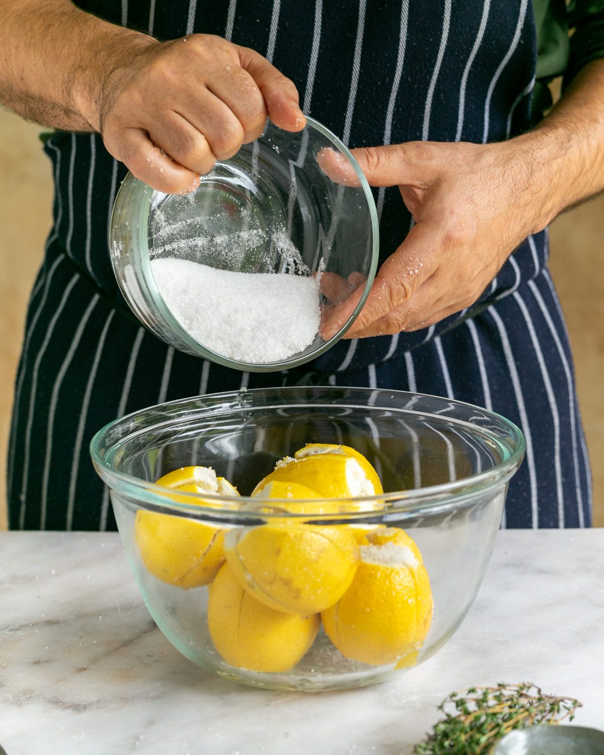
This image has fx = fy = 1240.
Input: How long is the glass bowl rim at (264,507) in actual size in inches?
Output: It measures roughly 8.7 inches.
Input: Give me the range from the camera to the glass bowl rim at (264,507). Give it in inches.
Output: Depth: 24.6 inches.
